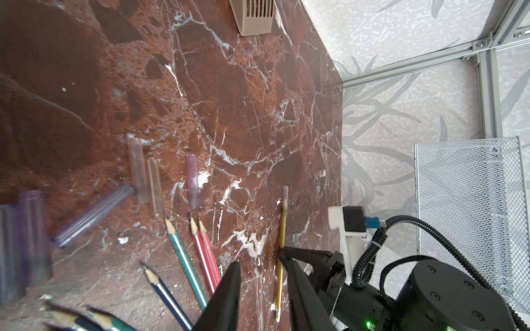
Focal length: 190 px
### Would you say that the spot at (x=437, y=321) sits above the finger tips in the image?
no

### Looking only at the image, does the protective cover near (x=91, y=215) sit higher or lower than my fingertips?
higher

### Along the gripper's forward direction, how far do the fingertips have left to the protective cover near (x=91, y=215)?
30 millimeters

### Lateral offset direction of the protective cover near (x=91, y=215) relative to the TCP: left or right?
left

